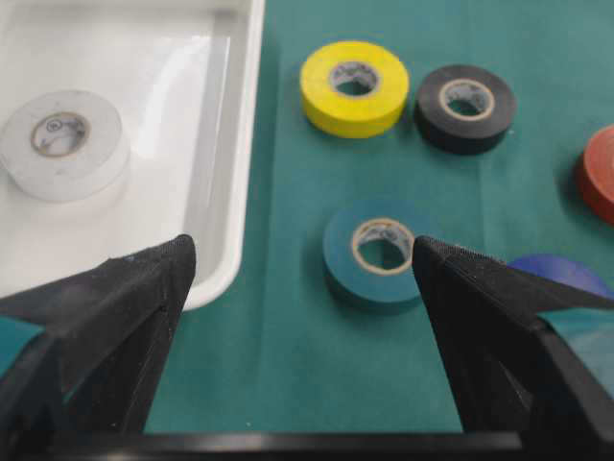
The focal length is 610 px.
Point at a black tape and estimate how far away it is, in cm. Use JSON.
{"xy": [476, 133], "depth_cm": 39.6}
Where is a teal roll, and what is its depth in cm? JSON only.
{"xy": [374, 288], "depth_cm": 33.6}
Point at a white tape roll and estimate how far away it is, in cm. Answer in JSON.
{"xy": [64, 148], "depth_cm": 39.0}
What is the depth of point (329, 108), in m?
0.406
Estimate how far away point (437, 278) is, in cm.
14.4
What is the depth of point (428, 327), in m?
0.345
